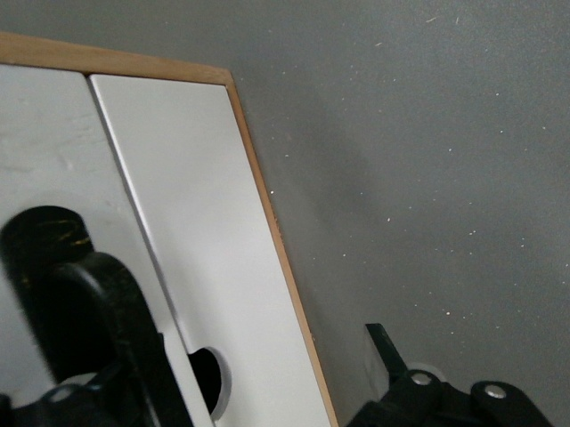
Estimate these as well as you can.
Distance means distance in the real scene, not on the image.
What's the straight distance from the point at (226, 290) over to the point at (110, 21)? It comes to 24.5 centimetres.
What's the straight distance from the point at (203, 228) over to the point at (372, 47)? It comes to 13.9 centimetres.
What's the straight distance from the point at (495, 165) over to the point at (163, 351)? It comes to 18.5 centimetres.
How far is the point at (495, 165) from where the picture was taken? Around 18.4 centimetres.
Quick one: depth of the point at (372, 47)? Approximately 19.6 centimetres.
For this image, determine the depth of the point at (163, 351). It's about 13.2 centimetres away.
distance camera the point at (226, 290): Approximately 18.8 centimetres.
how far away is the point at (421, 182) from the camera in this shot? 20.3 centimetres from the camera.
